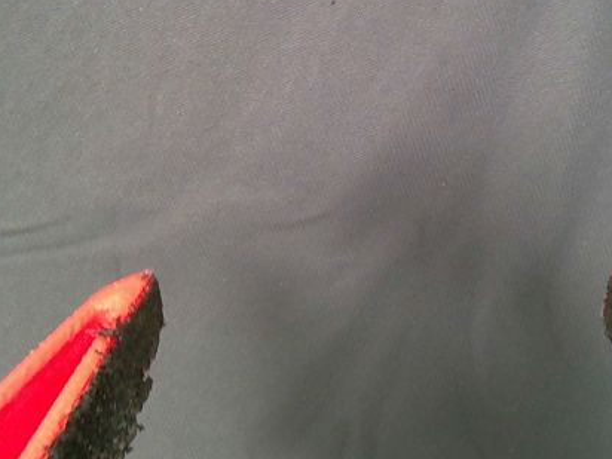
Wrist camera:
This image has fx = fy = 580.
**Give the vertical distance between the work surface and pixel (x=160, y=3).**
0.0 cm.

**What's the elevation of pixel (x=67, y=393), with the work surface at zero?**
9.5 cm.

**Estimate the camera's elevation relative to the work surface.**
15.8 cm.

